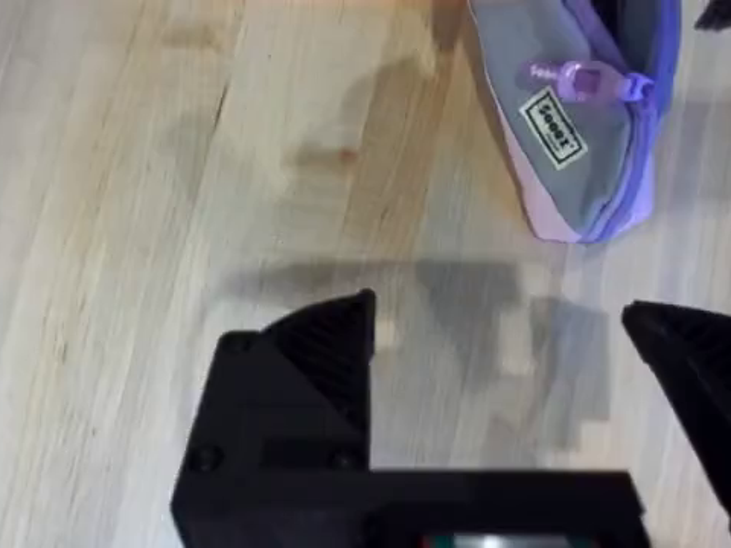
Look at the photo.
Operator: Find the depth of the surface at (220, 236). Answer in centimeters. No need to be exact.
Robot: It's about 34 centimeters away.
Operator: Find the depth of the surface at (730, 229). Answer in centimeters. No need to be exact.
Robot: It's about 33 centimeters away.
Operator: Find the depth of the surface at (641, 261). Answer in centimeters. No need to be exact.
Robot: It's about 33 centimeters away.
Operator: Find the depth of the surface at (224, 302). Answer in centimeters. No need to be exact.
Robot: It's about 33 centimeters away.
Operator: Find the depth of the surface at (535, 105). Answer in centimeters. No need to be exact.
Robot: It's about 29 centimeters away.
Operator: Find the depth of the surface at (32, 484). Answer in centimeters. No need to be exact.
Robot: It's about 32 centimeters away.
